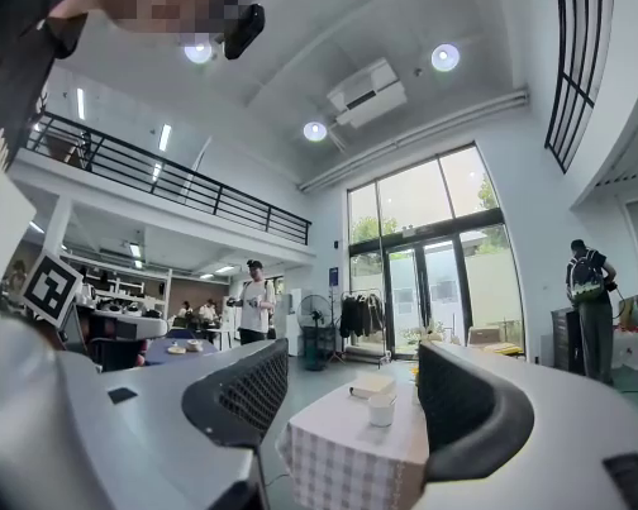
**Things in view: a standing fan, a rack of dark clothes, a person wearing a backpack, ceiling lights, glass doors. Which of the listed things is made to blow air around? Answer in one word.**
Fan

**How far is pixel 501,276 from the point at 381,409? No need to be exact.**
It's about 11 ft.

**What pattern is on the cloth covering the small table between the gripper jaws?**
The cloth has a checked pattern in grey and white.

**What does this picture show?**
A wide-angle view past two dark gripper jaws shows a bright, high-ceilinged room with a small cloth-covered table, tall glass doors, a railed upper level and several people.

